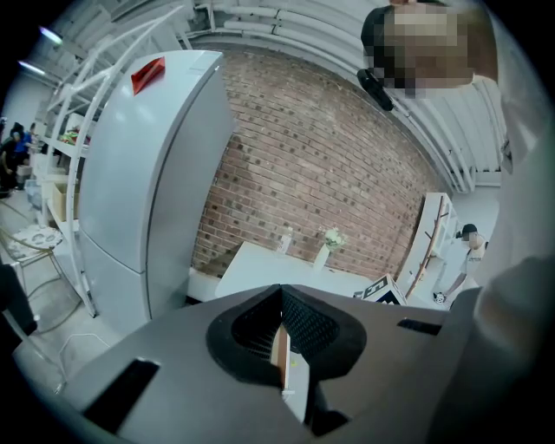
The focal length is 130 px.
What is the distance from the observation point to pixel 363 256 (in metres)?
1.101

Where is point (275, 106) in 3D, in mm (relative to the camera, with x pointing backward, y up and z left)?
(-807, 879, 31)

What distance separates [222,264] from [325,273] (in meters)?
0.785

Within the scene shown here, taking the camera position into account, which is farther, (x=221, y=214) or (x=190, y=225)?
(x=221, y=214)

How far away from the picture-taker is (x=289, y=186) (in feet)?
3.015

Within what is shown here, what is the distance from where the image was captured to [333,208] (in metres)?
0.987

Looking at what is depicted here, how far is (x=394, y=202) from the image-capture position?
1066 mm

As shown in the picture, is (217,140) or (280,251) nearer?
(217,140)

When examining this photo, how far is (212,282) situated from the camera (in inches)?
36.58

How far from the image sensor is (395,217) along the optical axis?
43.07 inches

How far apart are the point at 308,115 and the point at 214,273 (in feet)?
4.769

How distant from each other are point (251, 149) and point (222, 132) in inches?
10.30

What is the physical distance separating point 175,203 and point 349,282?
1189 millimetres

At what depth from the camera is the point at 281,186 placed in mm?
912

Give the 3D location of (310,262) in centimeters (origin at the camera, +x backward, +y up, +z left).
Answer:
(-102.1, -33.1, -25.5)

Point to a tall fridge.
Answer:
(148, 173)

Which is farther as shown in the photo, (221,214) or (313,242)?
(313,242)

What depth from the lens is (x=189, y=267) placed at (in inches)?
33.74
